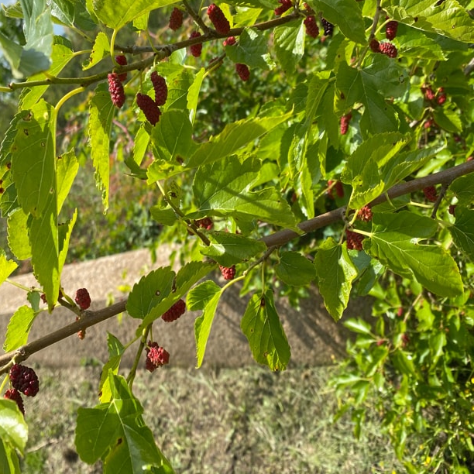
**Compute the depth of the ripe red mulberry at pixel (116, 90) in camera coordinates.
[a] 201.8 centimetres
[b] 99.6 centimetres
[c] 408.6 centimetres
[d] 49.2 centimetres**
[d] 49.2 centimetres

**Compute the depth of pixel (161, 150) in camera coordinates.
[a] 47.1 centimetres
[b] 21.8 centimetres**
[a] 47.1 centimetres

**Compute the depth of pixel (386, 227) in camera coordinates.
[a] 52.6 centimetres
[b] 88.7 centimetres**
[a] 52.6 centimetres

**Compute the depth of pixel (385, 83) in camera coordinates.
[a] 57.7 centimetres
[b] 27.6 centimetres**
[a] 57.7 centimetres

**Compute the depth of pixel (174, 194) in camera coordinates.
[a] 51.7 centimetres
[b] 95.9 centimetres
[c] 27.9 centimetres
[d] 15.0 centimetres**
[a] 51.7 centimetres

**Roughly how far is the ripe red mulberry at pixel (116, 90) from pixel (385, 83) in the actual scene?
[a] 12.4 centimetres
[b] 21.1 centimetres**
[b] 21.1 centimetres

